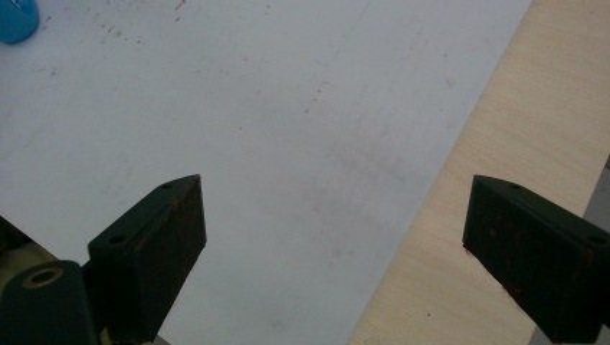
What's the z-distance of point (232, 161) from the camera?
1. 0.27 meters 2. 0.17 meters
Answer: 1
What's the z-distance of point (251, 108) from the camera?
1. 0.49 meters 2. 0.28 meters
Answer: 2
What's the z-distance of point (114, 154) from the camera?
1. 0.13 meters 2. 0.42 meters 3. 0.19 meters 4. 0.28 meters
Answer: 4
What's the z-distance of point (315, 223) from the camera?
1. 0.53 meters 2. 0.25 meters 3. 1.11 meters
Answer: 2
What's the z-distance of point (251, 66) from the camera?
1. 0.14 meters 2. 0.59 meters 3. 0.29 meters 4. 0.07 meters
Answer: 3
